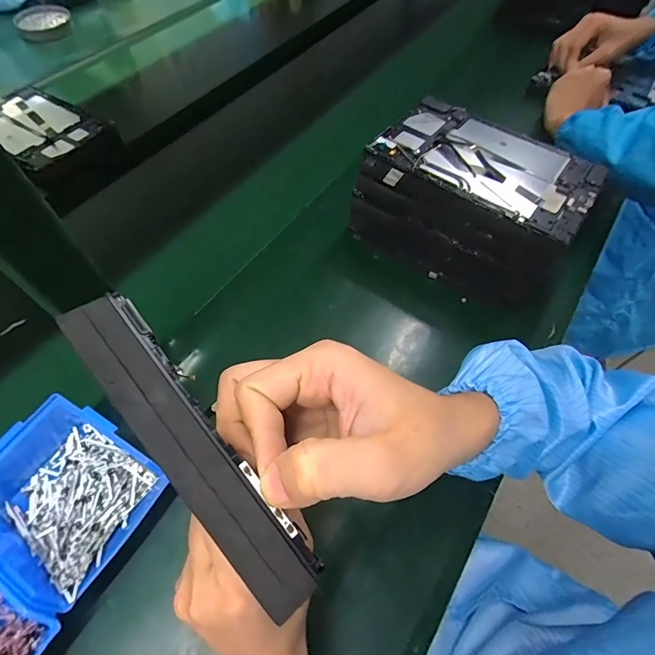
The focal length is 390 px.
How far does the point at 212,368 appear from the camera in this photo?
0.447 metres

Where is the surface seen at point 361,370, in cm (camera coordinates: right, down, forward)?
(1.6, 2.0, 18.5)

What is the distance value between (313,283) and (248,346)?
0.395 feet

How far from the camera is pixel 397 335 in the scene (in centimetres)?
47.3

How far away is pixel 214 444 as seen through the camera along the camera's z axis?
16.1 centimetres

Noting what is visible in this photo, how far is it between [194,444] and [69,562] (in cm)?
28.3

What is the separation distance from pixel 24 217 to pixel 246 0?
181.5 centimetres

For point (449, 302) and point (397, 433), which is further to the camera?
point (449, 302)

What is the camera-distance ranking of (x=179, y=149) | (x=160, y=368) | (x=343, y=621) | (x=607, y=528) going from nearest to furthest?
(x=160, y=368) → (x=607, y=528) → (x=343, y=621) → (x=179, y=149)

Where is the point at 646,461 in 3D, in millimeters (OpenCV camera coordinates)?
(216, 90, 262)

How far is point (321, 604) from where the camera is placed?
1.115 ft

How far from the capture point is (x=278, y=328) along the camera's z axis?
1.615 feet

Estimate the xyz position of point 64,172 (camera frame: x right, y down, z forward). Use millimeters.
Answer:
(-412, -243, 609)

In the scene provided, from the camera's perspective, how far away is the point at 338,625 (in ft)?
1.094

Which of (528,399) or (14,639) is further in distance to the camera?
(14,639)

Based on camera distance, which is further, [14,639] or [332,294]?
[332,294]

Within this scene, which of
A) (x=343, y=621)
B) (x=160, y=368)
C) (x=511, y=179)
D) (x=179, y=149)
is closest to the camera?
(x=160, y=368)

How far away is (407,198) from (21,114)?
0.696m

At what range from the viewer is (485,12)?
0.880m

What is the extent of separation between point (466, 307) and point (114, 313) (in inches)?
17.16

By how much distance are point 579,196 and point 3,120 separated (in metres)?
0.875

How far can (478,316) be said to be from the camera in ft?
1.653

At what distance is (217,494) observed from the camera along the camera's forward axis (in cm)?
15.4
